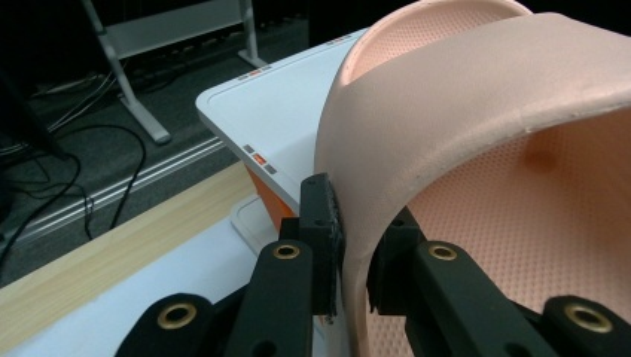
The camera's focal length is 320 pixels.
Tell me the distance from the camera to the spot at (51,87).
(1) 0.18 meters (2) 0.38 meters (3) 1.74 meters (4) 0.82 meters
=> (3)
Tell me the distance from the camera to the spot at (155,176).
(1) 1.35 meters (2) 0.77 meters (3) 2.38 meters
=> (1)
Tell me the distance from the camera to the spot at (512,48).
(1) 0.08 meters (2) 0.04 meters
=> (1)
